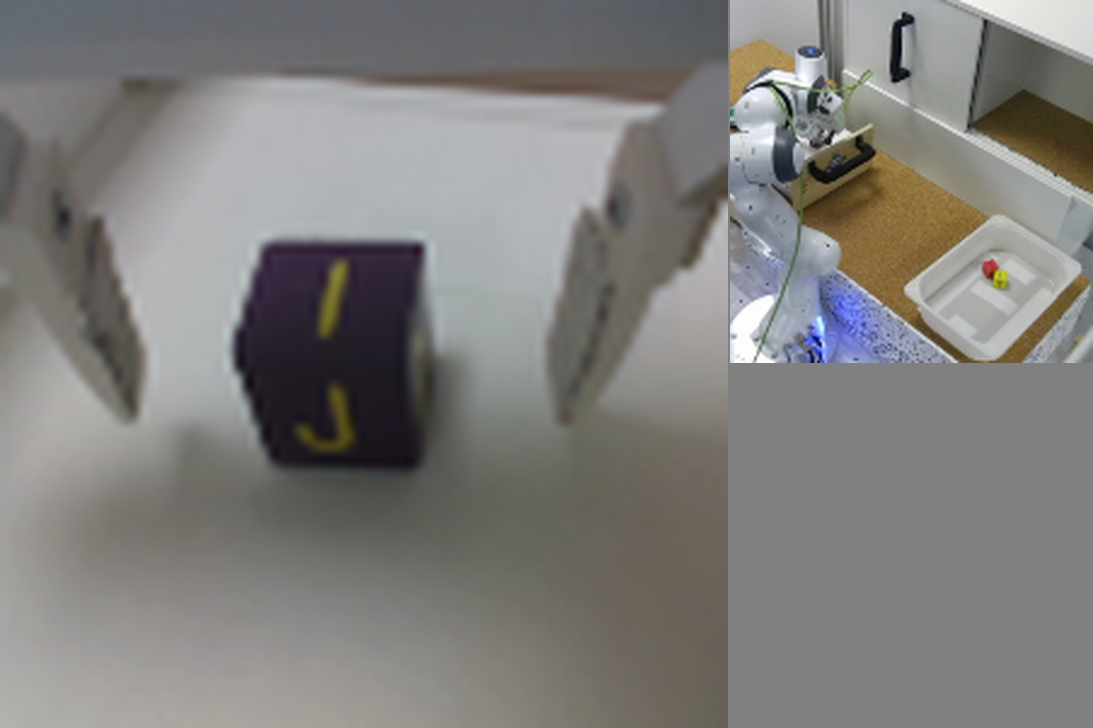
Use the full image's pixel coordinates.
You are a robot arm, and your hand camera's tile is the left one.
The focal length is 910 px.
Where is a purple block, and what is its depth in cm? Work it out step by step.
Pixel: (350, 342)
Opposite edges: (333, 246), (333, 464)
Size in pixels = 464 - 246 = 218 px
Actual size ≈ 4.1 cm
Distance = focal length × actual size / size in pixels = 910 × 4.1 / 218 = 17.1 cm
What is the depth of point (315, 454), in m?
0.18
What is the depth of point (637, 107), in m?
0.25
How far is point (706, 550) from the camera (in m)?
0.16
